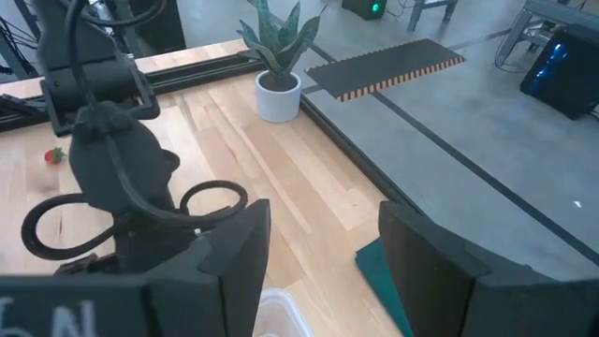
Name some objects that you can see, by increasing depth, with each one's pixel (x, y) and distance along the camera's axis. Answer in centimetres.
clear plastic container: [278, 315]; 35.4 cm
dark green cloth: [371, 260]; 43.5 cm
red strawberry: [55, 155]; 53.5 cm
potted snake plant: [280, 48]; 55.6 cm
black computer tower: [564, 76]; 226.6 cm
black computer tower: [164, 34]; 250.8 cm
black floor mat: [351, 78]; 253.8 cm

